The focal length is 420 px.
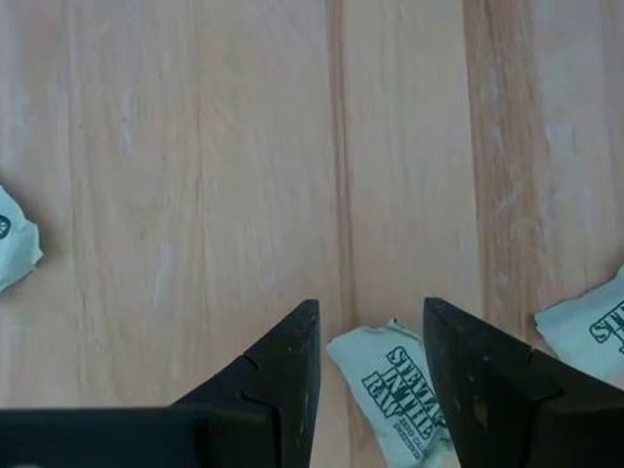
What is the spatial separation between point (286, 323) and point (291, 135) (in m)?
0.07

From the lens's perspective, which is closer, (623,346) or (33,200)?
(623,346)

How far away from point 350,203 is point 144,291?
0.08 meters

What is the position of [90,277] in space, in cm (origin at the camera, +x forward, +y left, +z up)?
(14.6, 7.6, -1.5)

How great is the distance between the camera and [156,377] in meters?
0.14

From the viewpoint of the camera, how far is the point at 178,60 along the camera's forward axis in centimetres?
14.7

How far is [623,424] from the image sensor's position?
0.136 feet

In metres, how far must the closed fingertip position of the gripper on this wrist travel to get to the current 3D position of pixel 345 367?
0.04

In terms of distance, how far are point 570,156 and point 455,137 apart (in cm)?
3.8

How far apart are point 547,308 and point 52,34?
0.636ft

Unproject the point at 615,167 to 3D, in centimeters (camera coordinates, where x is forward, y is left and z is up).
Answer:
(13.4, -10.0, 2.2)

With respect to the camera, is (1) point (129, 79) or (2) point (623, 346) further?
(1) point (129, 79)

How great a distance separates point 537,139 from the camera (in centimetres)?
13.6

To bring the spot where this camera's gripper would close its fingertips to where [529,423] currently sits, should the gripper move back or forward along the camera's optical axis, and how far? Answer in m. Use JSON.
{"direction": "back", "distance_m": 0.051}

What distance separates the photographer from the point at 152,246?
145 millimetres

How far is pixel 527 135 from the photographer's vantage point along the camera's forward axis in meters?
0.14

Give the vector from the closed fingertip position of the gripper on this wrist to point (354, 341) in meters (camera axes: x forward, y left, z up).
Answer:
(0.027, 0.001, -0.015)

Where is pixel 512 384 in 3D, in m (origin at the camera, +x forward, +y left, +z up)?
(0.062, -0.031, -0.023)

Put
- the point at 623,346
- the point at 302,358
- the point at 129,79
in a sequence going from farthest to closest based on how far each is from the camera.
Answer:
the point at 129,79
the point at 623,346
the point at 302,358

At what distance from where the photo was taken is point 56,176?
0.488 ft

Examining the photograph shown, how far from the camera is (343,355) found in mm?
136

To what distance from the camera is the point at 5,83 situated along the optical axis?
0.498 ft

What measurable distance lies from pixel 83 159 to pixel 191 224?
0.146ft

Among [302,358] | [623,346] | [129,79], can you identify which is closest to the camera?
[302,358]

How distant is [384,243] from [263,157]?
0.163ft

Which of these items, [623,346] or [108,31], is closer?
[623,346]

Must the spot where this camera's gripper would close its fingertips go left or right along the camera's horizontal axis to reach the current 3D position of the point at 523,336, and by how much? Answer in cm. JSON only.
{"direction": "right", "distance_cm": 5.4}
